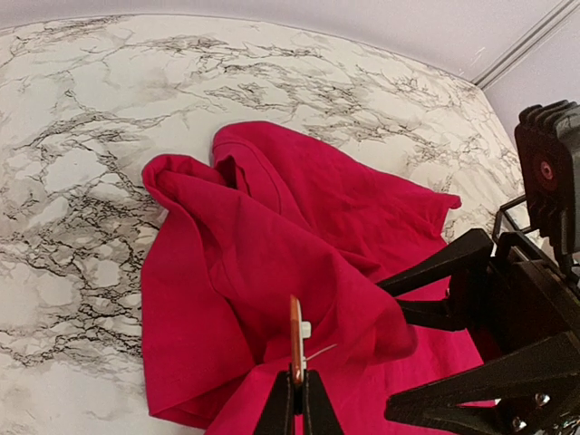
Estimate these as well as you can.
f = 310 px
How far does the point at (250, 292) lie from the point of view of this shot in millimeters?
183 millimeters or so.
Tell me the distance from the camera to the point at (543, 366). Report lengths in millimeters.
77 millimeters.
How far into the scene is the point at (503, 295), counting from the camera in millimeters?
Around 136 millimeters.
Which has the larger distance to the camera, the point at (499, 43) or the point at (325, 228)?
The point at (499, 43) is more distant.
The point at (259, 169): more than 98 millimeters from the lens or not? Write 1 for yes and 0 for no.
1
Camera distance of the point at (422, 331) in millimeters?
Depth: 284 millimeters.
